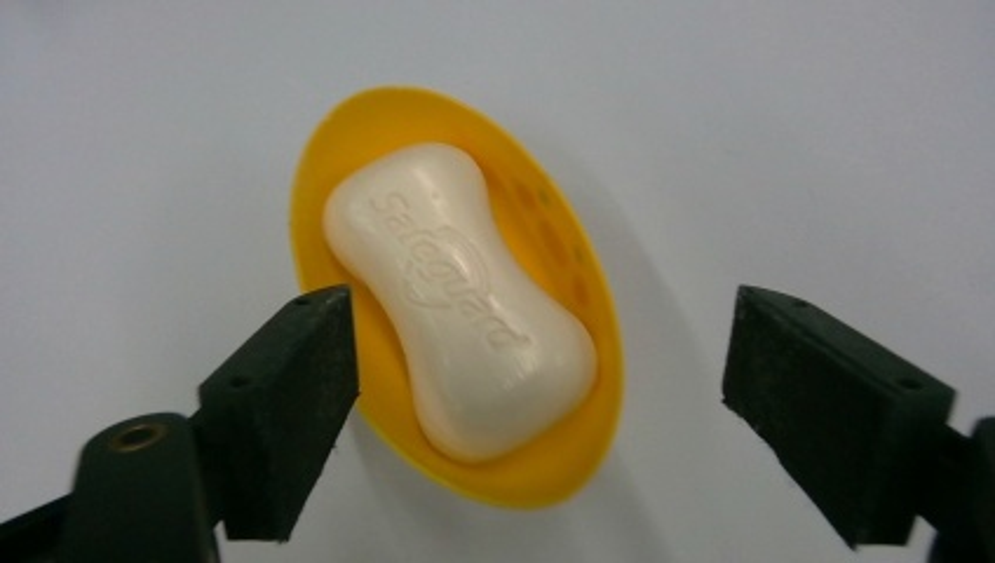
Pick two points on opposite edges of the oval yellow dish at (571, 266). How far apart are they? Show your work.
Real span ≈ 12.4 cm
Opposite edges: (360, 92), (560, 501)
Span in pixels = √((560 − 360)² + (501 − 92)²) = 455 px
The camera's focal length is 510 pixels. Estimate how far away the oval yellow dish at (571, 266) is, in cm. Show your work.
Depth = focal length × real span / span in pixels = 510 × 12.4 / 455 = 13.9 cm
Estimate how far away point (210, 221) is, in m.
0.200
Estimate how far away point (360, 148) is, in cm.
14.9
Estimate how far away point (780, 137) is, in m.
0.218
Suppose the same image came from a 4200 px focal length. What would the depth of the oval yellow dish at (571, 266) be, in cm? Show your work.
Depth = focal length × real span / span in pixels = 4200 × 12.4 / 455 = 114.5 cm
